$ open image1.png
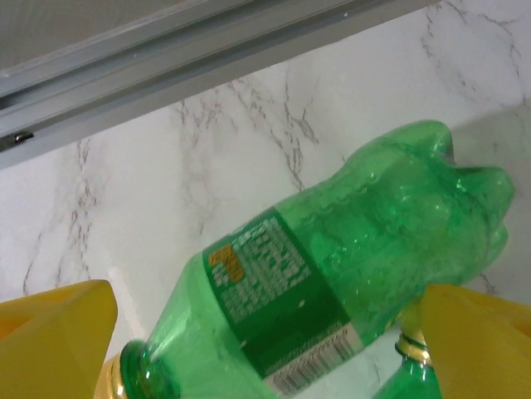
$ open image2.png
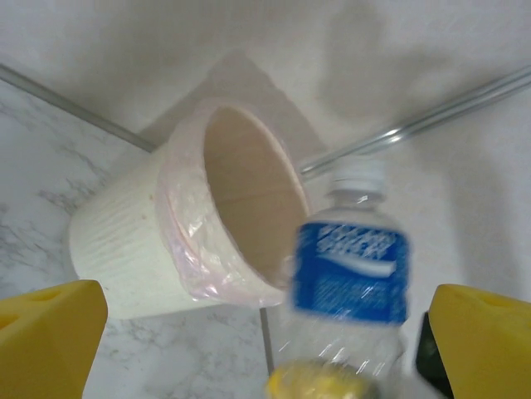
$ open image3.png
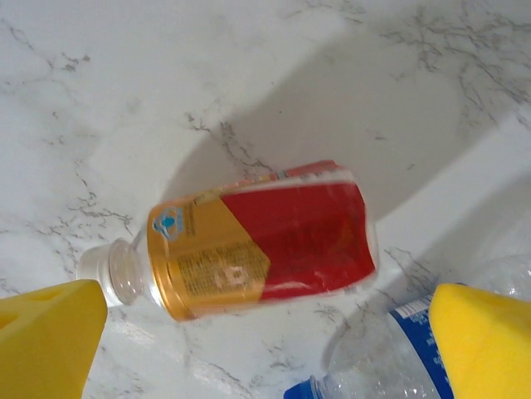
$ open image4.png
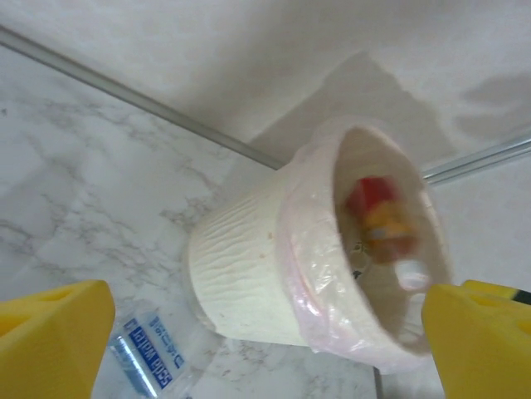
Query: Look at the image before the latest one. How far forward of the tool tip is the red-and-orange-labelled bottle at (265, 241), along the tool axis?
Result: 0.031 metres
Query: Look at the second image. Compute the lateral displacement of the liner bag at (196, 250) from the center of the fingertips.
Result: 0.072 metres to the left
